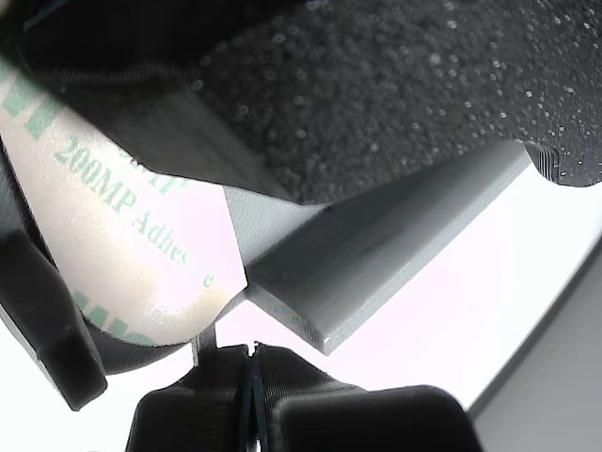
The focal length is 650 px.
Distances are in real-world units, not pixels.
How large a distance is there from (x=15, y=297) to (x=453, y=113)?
2.09 inches

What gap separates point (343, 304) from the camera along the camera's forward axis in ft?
0.39

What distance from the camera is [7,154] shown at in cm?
7.2

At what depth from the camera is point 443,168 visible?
143 mm

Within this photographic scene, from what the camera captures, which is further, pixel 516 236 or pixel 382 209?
pixel 516 236

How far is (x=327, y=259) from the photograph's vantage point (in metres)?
0.12

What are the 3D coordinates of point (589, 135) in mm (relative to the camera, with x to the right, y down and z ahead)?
(35, -13, 73)

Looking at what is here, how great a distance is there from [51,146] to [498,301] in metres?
0.43

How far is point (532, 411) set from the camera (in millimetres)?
663

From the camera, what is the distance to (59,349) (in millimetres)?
66

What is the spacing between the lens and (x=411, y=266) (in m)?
0.13

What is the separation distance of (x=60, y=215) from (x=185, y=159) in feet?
0.09

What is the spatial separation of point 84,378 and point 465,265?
32.2cm

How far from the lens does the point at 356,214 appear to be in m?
0.13

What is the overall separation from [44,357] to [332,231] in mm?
75

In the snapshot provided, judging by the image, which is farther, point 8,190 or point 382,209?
point 382,209

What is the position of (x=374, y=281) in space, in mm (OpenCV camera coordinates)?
(12, 7, 122)

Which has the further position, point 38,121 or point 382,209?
point 382,209

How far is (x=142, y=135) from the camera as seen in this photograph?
2.48 inches

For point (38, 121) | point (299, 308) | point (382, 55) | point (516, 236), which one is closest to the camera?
point (382, 55)

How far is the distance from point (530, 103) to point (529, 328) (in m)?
0.60

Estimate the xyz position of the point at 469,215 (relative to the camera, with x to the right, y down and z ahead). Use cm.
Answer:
(3.5, -0.6, 13.9)

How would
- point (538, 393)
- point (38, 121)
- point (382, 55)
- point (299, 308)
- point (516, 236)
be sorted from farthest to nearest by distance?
point (538, 393) → point (516, 236) → point (299, 308) → point (38, 121) → point (382, 55)
